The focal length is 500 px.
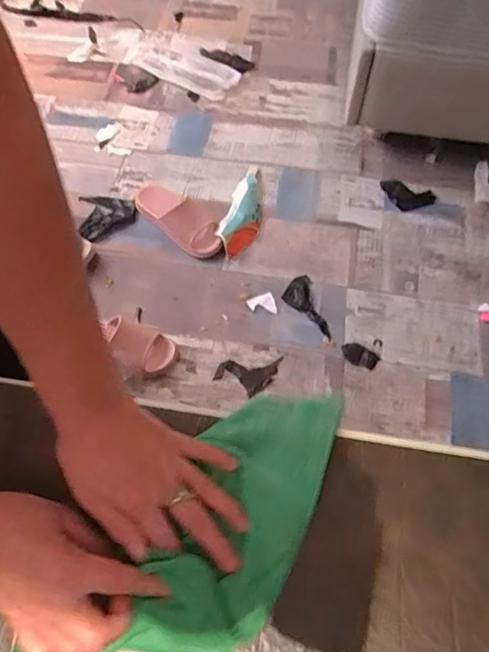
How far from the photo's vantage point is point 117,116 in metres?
1.412

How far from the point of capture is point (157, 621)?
0.366m

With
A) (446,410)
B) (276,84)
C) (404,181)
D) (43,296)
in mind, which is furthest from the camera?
(276,84)

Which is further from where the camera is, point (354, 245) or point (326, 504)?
point (354, 245)

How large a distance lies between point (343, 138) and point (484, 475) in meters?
1.085

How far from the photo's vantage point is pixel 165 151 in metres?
1.295

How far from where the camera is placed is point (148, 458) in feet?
1.245

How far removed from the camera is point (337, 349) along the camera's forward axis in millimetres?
1030

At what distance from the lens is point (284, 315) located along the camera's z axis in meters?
1.070

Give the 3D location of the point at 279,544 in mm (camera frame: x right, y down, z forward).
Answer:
(28, 178, 405)

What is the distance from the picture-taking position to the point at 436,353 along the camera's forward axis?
101.7 cm

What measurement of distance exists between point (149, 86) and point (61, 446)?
1335mm

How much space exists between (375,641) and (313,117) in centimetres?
129.4

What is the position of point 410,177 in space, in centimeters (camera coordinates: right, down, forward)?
(40.5, -36.1, 125.2)

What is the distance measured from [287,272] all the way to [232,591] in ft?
2.676

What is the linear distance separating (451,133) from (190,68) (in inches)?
29.28

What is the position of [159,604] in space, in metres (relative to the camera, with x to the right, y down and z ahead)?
(-0.063, 0.208, 0.368)

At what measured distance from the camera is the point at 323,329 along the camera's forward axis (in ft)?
3.469

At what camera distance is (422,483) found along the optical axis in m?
0.425

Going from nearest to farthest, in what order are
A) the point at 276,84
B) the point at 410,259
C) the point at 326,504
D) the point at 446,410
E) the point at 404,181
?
the point at 326,504, the point at 446,410, the point at 410,259, the point at 404,181, the point at 276,84

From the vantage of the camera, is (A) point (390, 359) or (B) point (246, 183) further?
(B) point (246, 183)

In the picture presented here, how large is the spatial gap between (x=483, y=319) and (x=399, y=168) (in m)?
0.441

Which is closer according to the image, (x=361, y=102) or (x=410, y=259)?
(x=410, y=259)
